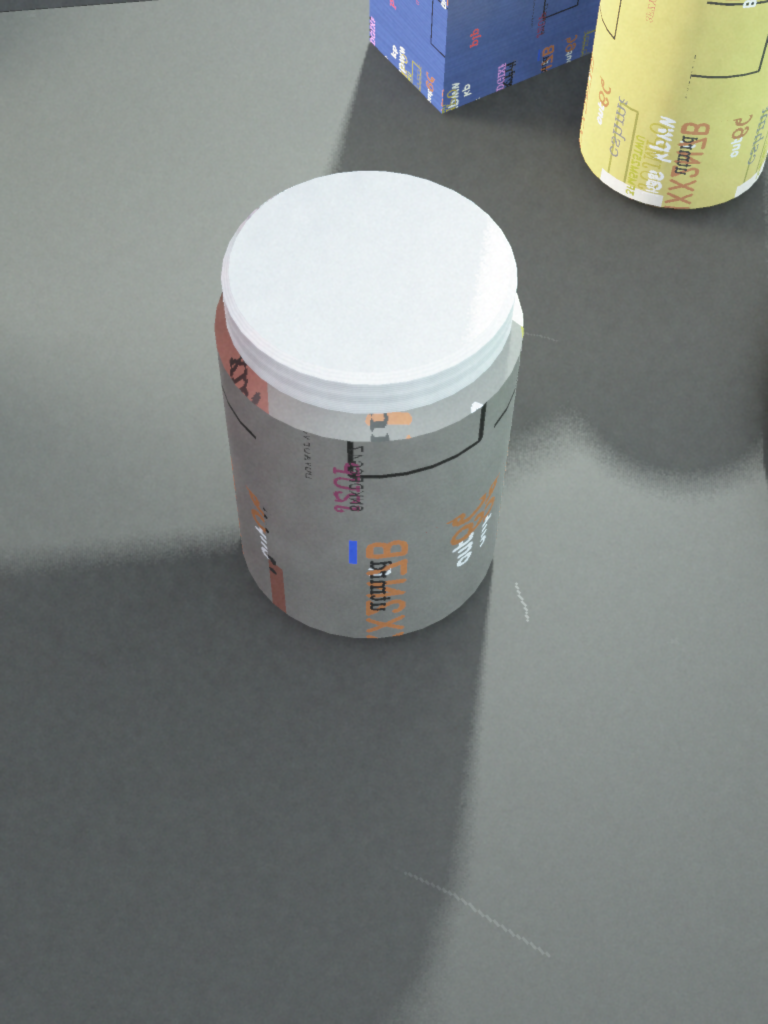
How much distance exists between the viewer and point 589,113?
1.771 feet

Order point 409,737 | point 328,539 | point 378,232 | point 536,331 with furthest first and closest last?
point 536,331 → point 409,737 → point 328,539 → point 378,232

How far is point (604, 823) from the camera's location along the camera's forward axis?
402mm

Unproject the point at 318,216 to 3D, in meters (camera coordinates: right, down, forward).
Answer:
(-0.017, -0.077, 0.368)

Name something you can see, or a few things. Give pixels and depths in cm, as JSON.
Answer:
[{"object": "jar", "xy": [368, 397], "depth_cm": 34.2}]

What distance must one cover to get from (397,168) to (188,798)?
27.4 centimetres

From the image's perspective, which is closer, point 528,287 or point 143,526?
point 143,526

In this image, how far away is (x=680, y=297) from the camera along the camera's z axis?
521 millimetres

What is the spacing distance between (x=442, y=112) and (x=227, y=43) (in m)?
0.101

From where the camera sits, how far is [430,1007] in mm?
372

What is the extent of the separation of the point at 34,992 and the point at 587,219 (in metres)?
0.339

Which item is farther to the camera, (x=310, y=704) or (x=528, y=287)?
(x=528, y=287)

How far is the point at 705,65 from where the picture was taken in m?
0.486

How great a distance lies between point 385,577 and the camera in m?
0.402

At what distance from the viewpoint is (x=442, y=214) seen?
369 mm

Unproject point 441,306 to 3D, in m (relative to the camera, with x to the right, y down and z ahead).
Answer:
(0.014, -0.051, 0.350)

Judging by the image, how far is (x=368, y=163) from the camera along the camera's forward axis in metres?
0.561

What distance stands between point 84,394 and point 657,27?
23.3 cm
